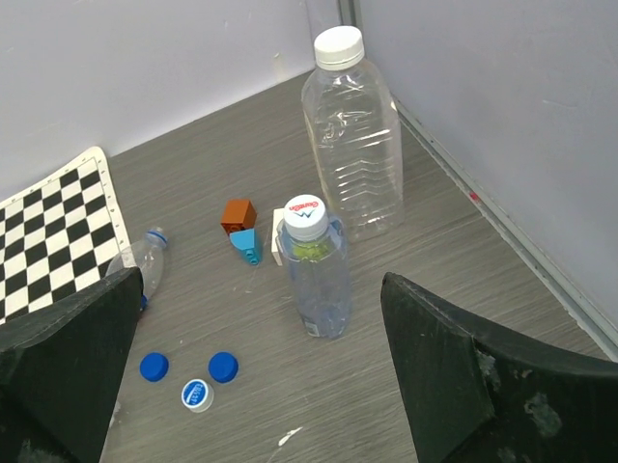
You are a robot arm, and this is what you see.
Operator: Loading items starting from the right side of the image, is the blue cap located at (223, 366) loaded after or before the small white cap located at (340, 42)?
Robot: After.
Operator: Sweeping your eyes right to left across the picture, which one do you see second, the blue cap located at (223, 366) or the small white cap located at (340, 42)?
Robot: The blue cap.
